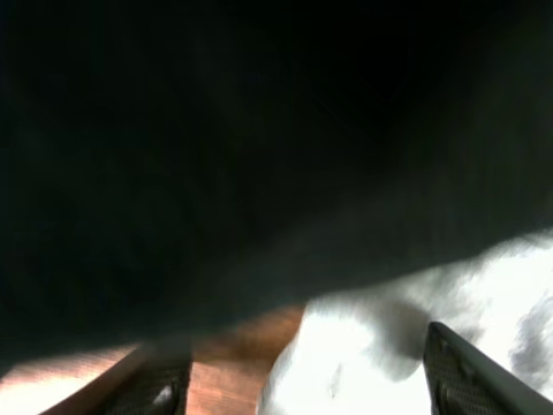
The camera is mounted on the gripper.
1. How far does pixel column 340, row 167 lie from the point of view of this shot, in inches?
3.4 inches
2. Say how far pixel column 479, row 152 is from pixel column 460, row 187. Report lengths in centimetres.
0.9 centimetres
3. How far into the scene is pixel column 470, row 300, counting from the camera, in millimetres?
96 millimetres
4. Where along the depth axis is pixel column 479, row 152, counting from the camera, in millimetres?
82 millimetres
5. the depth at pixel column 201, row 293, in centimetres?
9.6 centimetres
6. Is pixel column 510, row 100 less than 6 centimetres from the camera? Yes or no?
no
